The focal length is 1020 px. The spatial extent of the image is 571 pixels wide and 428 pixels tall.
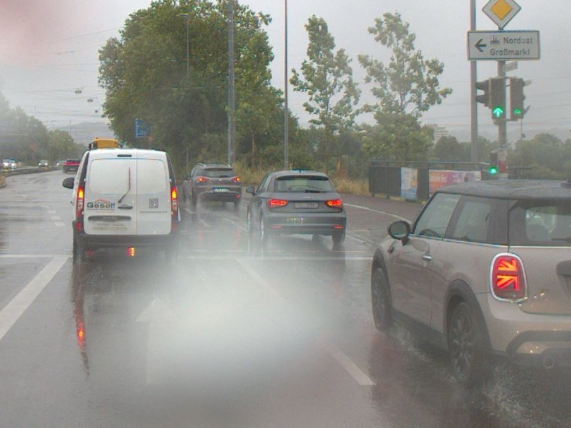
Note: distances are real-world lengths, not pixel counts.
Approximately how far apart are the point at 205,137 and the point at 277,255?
5153 cm

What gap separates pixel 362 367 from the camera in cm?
818

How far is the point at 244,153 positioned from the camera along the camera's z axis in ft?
234

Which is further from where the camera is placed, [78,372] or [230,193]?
[230,193]

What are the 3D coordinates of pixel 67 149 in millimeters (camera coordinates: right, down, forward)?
(-3413, -954, 15766)

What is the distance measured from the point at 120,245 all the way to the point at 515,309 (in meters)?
9.81

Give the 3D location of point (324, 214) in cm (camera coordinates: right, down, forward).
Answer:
(74, 1, 2005)

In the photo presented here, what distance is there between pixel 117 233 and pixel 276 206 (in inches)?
192

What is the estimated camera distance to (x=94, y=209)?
15823 mm

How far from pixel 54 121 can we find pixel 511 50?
420 inches

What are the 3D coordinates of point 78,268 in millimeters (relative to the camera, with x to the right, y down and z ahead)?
(-3129, 798, 15257)

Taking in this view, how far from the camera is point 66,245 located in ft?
60.6

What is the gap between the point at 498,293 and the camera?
7010mm

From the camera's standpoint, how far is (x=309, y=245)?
784 inches

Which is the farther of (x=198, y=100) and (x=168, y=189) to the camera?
(x=198, y=100)

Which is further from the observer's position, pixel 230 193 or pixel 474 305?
pixel 230 193

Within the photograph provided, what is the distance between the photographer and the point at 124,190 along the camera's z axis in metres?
15.9

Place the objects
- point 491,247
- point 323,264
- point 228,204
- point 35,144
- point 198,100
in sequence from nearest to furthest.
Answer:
point 491,247 → point 35,144 → point 323,264 → point 228,204 → point 198,100

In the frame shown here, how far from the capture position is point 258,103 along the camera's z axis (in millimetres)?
61074

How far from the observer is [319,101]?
50.0 meters

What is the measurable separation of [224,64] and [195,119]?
614 cm

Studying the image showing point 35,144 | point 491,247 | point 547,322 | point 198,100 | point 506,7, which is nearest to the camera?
point 547,322

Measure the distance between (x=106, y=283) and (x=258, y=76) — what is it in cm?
4585
